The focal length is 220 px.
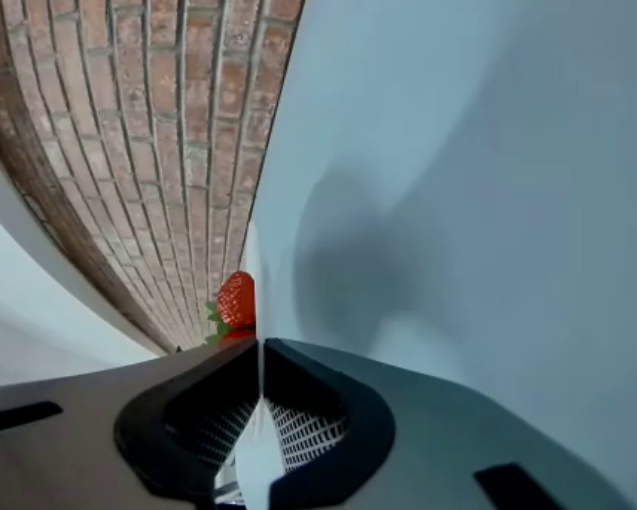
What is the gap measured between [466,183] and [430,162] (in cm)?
2.3

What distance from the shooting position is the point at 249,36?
232 millimetres

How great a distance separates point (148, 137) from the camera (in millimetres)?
313

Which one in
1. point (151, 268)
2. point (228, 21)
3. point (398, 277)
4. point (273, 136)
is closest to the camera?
point (398, 277)

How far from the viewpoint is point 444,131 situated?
0.315ft

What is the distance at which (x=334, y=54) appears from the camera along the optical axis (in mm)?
171

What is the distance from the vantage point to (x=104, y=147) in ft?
0.958

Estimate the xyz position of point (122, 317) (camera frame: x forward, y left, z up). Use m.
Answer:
(1.012, 1.135, -0.422)

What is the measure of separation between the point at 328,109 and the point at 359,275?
0.157 m

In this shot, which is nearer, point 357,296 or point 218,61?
point 357,296

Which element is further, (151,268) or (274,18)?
(151,268)

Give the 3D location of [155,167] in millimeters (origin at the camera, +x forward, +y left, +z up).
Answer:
(374, 344, 187)

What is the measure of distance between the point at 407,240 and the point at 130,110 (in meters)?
0.469

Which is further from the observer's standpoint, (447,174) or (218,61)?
(218,61)

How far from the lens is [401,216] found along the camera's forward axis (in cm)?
12.7

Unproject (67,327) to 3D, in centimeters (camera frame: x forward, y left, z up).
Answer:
(83.6, 149.9, -53.4)

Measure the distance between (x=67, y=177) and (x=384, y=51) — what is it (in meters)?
0.668

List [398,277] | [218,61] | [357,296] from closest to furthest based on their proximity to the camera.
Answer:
1. [398,277]
2. [357,296]
3. [218,61]

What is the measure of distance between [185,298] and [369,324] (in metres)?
1.087

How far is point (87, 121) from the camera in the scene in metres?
0.232

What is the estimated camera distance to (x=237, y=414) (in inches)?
3.53

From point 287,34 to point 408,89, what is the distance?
0.941 ft

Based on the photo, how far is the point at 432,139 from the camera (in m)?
0.103
